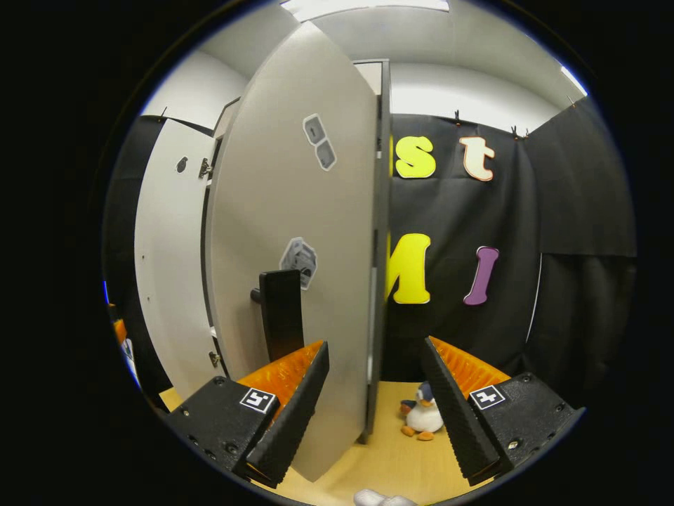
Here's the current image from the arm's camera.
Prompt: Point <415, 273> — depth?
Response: 76.4 centimeters.

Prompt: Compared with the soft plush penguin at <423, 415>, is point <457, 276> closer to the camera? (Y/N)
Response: N.

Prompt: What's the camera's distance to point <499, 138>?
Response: 62.9 centimeters.

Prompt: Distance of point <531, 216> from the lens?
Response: 62.3 centimeters.

